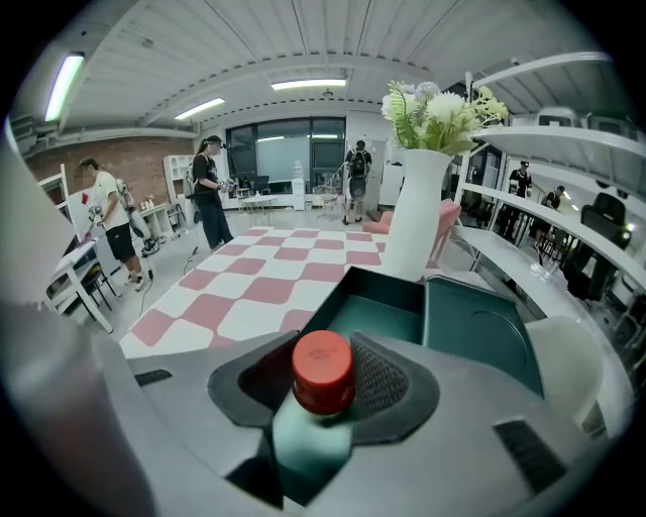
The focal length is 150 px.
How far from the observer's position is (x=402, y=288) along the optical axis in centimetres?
21.0

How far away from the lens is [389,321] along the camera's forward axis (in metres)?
0.207

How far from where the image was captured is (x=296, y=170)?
150.29 inches

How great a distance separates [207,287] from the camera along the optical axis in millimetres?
260

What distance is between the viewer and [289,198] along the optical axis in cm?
428.0

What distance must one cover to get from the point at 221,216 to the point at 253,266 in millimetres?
2142

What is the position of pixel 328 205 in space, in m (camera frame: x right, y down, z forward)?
(0.120, -1.451, 4.121)

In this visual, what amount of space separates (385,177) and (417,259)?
4103mm

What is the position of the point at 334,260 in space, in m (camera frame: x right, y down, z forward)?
(0.025, 0.006, 0.362)

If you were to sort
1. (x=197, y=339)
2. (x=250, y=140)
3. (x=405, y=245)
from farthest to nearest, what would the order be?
(x=250, y=140), (x=405, y=245), (x=197, y=339)

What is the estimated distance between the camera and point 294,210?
4.253m

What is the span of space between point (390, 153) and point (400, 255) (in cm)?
441.0

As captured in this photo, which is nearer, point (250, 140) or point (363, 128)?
point (363, 128)

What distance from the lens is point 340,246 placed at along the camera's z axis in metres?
0.422

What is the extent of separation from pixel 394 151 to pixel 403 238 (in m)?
4.452

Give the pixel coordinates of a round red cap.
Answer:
(323, 369)

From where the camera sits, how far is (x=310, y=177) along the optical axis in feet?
13.900

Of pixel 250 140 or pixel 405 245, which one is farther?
pixel 250 140

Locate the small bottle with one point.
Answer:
(311,439)

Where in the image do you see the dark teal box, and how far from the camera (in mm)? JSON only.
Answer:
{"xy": [389, 286], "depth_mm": 219}
